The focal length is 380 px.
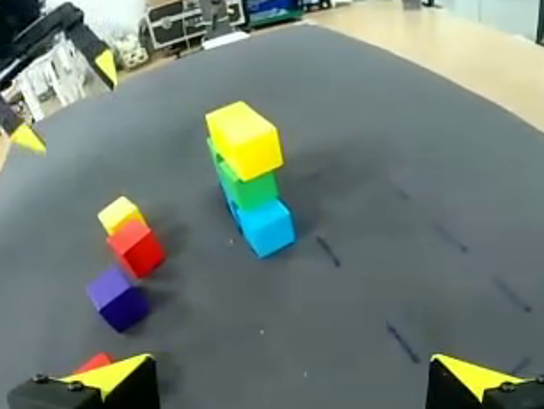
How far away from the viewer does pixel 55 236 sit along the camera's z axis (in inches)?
13.71

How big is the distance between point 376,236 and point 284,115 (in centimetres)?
22.2

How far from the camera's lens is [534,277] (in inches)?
8.30

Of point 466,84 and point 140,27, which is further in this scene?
point 140,27

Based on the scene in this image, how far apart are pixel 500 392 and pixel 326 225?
0.735ft

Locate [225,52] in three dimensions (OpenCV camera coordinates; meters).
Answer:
(-0.093, -0.298, 0.687)

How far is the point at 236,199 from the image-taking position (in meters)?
0.270

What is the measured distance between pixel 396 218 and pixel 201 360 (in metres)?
0.177

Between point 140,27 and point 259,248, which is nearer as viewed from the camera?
point 259,248

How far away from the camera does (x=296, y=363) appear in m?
0.206

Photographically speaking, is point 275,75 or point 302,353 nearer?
point 302,353

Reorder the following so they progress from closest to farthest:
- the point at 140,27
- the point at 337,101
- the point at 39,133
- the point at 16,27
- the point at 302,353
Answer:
the point at 302,353, the point at 16,27, the point at 337,101, the point at 39,133, the point at 140,27

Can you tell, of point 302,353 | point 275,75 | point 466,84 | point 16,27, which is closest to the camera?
point 302,353

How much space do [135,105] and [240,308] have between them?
449 millimetres

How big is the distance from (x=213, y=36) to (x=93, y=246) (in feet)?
8.300

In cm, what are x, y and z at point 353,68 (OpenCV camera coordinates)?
(11.7, -20.4, 52.2)

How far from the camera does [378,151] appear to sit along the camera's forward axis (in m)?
0.351

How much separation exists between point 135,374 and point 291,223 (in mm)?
194

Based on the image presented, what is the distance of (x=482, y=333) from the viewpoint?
192mm

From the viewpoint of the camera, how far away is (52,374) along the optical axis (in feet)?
0.729

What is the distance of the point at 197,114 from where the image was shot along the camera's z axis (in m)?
0.488

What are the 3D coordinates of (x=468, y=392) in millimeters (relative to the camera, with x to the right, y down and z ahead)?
(46, 45, 72)

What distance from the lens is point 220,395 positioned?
0.198 meters
